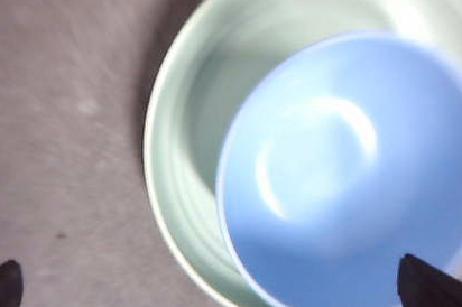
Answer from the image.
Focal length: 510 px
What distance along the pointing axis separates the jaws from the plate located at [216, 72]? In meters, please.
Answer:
0.159 meters.
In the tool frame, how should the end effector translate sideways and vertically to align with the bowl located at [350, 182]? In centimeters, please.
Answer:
Right: 7.6 centimeters, down: 4.5 centimeters.
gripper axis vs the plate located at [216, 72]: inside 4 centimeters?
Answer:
Yes.
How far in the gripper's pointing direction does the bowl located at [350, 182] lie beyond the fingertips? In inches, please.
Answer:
6.1 inches.
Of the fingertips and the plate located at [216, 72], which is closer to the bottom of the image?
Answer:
The fingertips.
